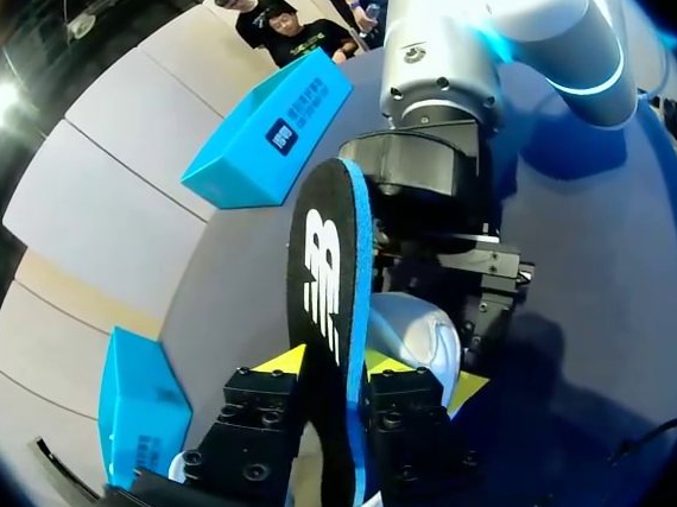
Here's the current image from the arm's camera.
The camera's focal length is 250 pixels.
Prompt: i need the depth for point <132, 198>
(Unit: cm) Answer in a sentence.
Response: In this image, the depth of point <132, 198> is roughly 122.1 cm.

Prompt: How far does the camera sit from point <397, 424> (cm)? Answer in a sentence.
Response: The depth of point <397, 424> is 6.1 cm.

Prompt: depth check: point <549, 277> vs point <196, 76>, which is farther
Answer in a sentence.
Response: Between point <549, 277> and point <196, 76>, the object deeper in the scene is point <196, 76>.

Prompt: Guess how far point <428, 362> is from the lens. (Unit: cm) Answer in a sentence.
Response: In this image, the depth of point <428, 362> is roughly 9.8 cm.

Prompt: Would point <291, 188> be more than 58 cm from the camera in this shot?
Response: Nope

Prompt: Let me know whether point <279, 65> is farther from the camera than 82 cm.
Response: Yep

